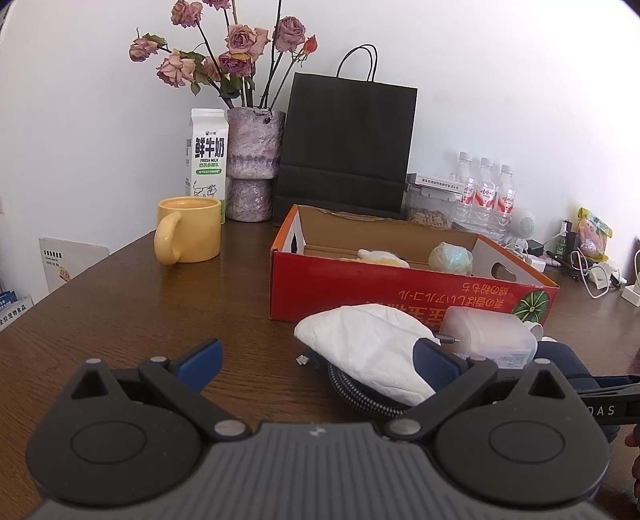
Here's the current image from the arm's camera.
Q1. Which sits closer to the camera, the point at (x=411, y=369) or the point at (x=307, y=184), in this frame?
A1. The point at (x=411, y=369).

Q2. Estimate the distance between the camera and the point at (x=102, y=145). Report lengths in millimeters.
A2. 658 millimetres.

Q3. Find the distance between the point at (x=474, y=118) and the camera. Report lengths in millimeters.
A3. 604 millimetres.

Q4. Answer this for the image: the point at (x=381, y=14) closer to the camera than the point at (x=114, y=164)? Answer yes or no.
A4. Yes.

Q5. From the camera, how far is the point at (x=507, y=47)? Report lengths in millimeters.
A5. 517 millimetres.

